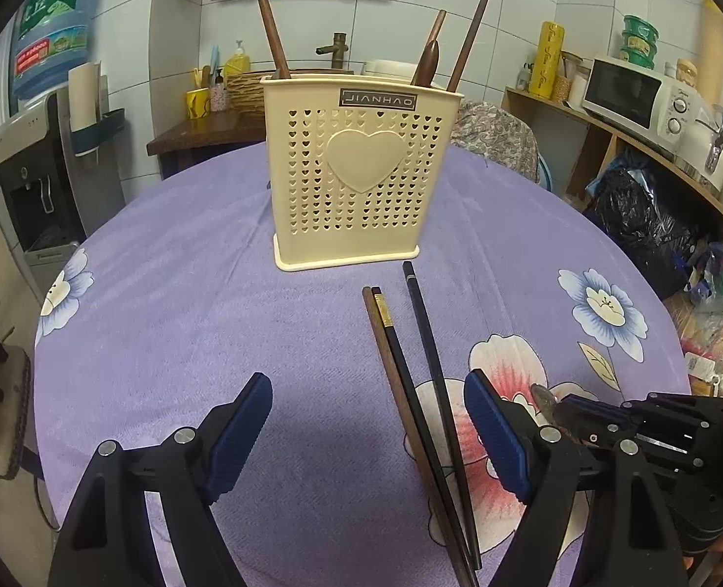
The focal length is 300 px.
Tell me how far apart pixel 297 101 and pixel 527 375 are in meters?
0.24

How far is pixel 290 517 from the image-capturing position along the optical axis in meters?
0.12

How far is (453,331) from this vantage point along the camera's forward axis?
21.8 cm

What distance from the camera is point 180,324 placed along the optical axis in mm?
196

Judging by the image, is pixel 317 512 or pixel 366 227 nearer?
pixel 317 512

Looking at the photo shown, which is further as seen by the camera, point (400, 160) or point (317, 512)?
point (400, 160)

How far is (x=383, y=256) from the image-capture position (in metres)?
0.27

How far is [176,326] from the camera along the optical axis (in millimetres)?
195

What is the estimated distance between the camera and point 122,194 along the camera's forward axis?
0.71m

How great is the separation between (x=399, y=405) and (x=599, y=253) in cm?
38.9

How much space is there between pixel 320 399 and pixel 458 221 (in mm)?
263

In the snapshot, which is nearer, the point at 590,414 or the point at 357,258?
the point at 590,414

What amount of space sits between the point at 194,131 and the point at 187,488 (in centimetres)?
86.4

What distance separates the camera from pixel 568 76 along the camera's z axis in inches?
29.05

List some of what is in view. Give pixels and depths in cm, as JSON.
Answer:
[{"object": "cream perforated plastic utensil holder", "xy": [358, 170], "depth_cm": 20.2}, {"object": "purple floral tablecloth", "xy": [172, 309], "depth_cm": 20.5}]

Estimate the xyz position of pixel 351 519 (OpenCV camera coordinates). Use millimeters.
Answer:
(-6, 113, 121)

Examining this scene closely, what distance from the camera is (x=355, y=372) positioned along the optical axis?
187mm

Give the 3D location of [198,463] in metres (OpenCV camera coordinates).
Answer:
(-0.045, 0.046, 0.063)
